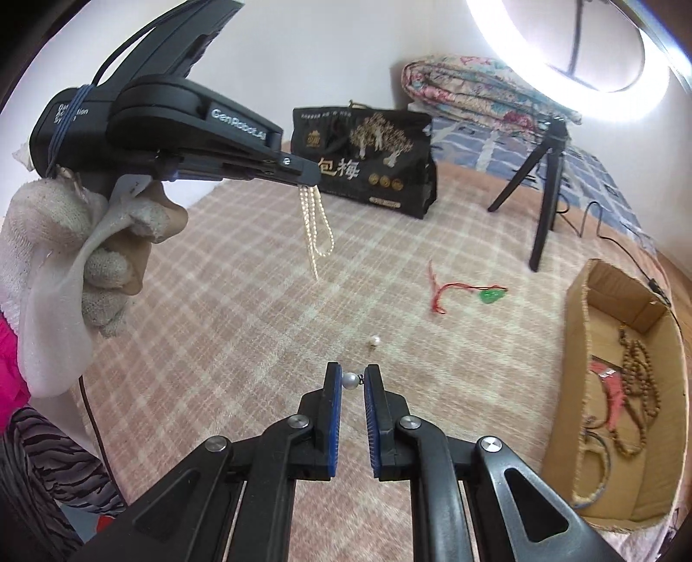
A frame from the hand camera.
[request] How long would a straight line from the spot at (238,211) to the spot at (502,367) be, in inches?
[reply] 17.4 in.
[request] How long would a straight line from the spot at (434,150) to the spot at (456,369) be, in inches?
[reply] 22.5 in.
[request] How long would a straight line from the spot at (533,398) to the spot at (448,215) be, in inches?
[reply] 10.9 in.
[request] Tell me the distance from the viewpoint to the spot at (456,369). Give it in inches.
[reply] 8.3 in.
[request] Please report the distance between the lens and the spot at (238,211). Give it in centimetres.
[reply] 41.3 cm.
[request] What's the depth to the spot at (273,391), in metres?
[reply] 0.216 m.
